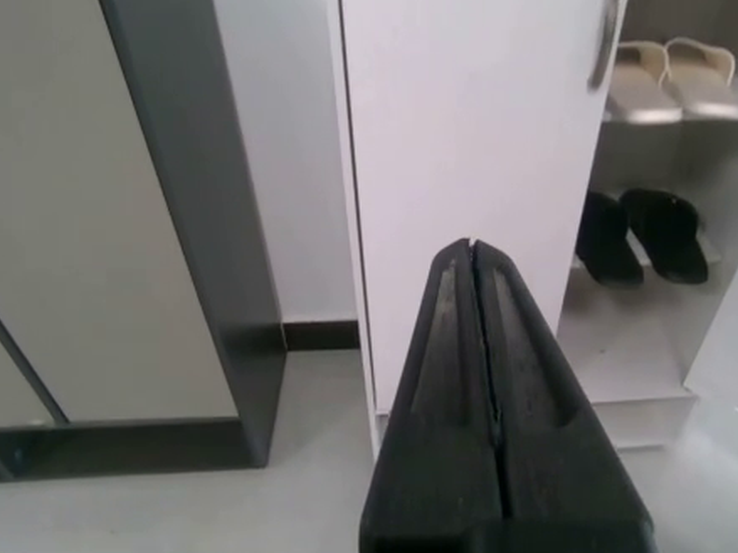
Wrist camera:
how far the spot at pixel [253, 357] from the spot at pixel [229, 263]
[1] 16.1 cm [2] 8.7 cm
[1] 16.1 cm
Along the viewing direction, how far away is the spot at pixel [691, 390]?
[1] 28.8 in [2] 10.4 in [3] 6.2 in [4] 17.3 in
[1] 28.8 in
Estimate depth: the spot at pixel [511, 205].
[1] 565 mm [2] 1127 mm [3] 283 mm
[1] 565 mm
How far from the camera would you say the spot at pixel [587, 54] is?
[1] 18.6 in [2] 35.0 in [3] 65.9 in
[1] 18.6 in
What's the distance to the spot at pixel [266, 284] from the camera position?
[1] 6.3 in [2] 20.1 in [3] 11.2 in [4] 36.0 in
[4] 36.0 in
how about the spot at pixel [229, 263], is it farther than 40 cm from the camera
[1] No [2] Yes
[2] Yes
